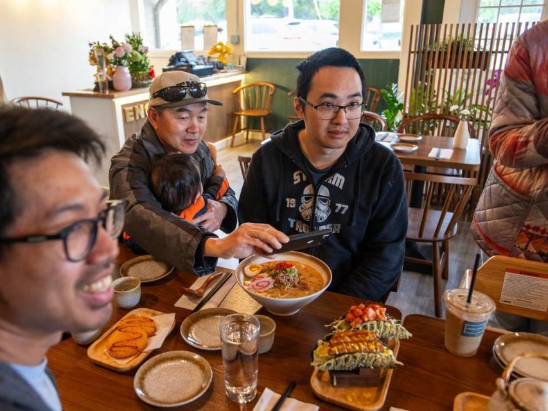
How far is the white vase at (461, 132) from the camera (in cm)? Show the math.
Opposite edges: (466, 120), (458, 149)
Real size ≈ 22.9 cm
Apparent size = √((466 - 458)² + (149 - 120)²) = 30 px
Focal length ≈ 430 px
Distance from the camera = focal length · real size / apparent size = 430 · 22.9 / 30 = 328.2 cm
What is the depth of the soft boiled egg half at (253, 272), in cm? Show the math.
Opposite edges: (244, 275), (261, 265)
Real size ≈ 6.3 cm
Apparent size = √((261 - 244)² + (275 - 265)²) = 20 px
Distance from the camera = focal length · real size / apparent size = 430 · 6.3 / 20 = 135.4 cm
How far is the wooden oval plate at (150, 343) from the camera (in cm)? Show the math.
Opposite edges: (107, 368), (173, 313)
Real size ≈ 21.6 cm
Apparent size = √((173 - 107)² + (368 - 313)²) = 86 px
Distance from the camera = focal length · real size / apparent size = 430 · 21.6 / 86 = 108.0 cm
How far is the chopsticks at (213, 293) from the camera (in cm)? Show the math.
Opposite edges: (229, 272), (194, 312)
Real size ≈ 16.7 cm
Apparent size = √((229 - 194)² + (312 - 272)²) = 53 px
Distance from the camera = focal length · real size / apparent size = 430 · 16.7 / 53 = 135.5 cm
